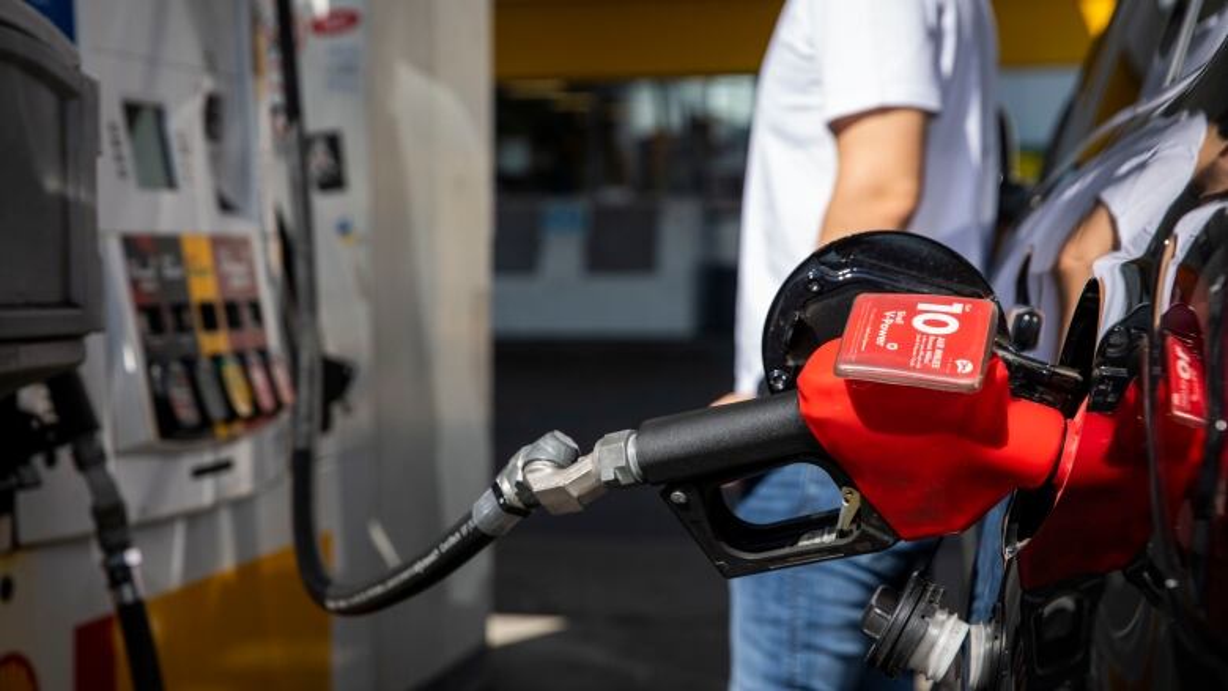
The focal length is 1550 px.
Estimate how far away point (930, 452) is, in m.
1.090
